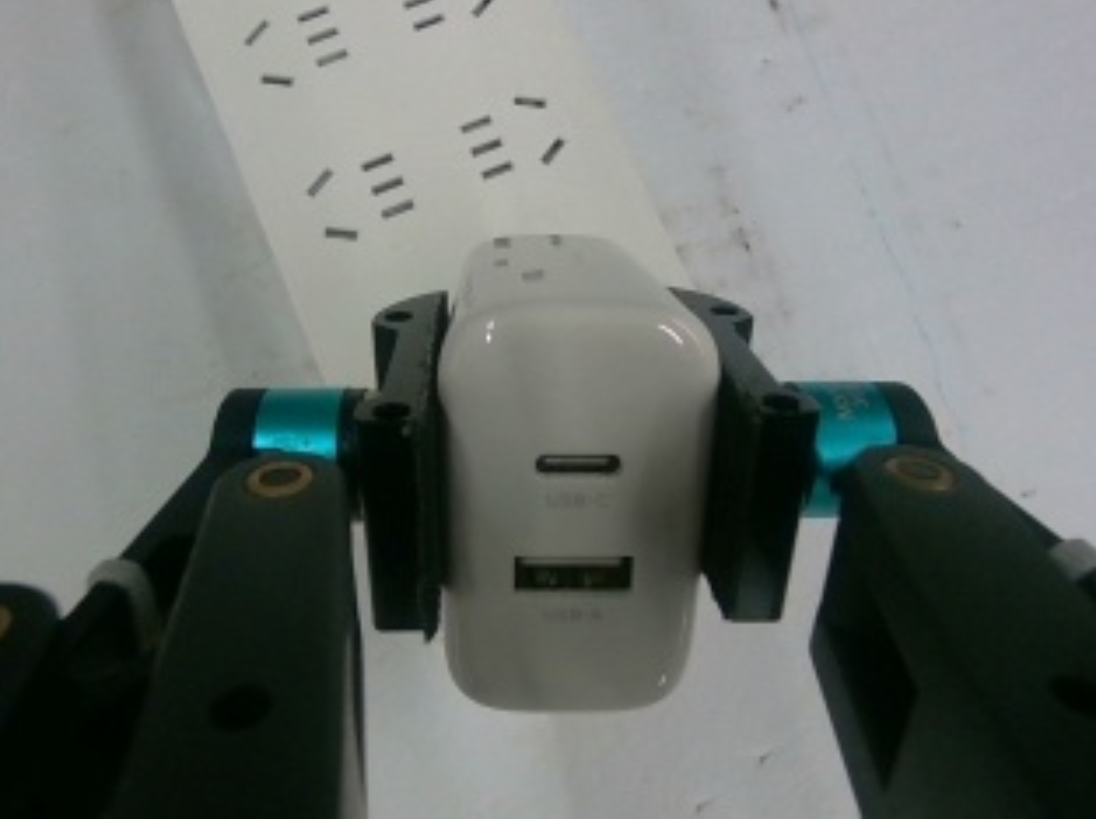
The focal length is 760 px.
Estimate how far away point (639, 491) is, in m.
0.09
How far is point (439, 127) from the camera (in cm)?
18.1
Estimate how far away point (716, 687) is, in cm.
18.9
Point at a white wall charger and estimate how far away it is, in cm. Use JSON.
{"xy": [579, 372], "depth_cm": 8.4}
